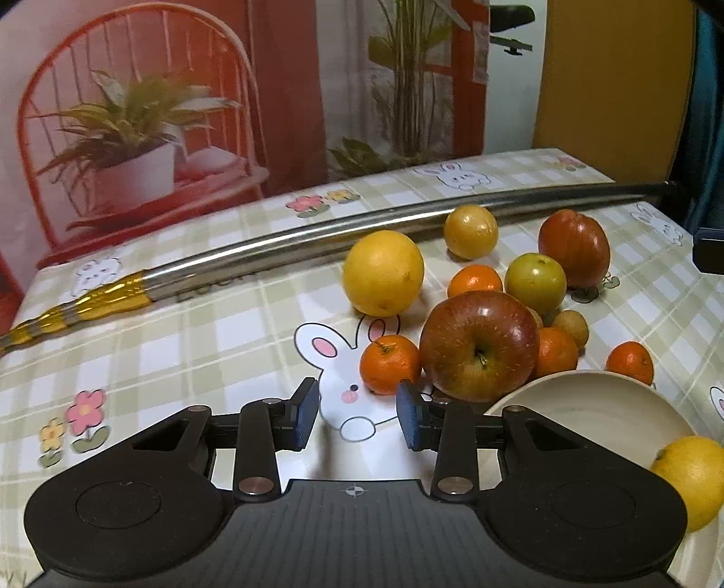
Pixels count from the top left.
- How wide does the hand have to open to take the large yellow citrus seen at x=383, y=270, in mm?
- 52 mm
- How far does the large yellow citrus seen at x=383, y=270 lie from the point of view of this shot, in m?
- 0.206 m
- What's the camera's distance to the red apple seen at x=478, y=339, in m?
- 0.152 m
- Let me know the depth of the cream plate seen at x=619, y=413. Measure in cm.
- 14.9 cm
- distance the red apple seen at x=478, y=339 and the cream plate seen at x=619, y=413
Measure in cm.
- 11.2 cm
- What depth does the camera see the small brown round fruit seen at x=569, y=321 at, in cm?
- 18.9 cm
